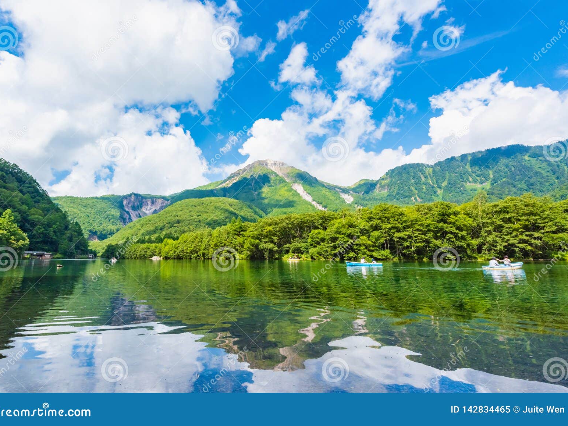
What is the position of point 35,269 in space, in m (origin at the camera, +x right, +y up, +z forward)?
(-48.61, -11.17, 56.25)

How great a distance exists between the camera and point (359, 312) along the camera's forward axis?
17.1 m

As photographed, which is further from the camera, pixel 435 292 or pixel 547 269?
pixel 547 269

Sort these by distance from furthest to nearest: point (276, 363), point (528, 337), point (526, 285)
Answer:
1. point (526, 285)
2. point (528, 337)
3. point (276, 363)

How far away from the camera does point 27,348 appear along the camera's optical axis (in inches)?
426

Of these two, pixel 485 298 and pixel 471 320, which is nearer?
pixel 471 320

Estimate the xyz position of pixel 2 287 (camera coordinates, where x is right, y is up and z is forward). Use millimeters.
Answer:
(-27916, -7374, 28471)

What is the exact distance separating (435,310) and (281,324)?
30.6 ft

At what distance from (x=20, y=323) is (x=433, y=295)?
25942 mm

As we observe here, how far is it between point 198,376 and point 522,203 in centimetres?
9869

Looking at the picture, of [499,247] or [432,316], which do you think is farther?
[499,247]

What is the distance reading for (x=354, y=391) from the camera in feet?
24.9

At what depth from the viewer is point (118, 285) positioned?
105 ft

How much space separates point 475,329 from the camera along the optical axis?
42.9 feet

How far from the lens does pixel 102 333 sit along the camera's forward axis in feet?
43.0

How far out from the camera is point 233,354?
10270mm

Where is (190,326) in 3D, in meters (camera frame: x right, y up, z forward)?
(-4.65, -5.60, 14.31)

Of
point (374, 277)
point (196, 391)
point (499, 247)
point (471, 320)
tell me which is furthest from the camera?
point (499, 247)

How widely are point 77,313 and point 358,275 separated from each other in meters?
32.0

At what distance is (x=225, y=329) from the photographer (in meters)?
13.6

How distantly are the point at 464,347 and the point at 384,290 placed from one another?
50.8 feet

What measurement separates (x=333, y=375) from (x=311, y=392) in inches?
49.6
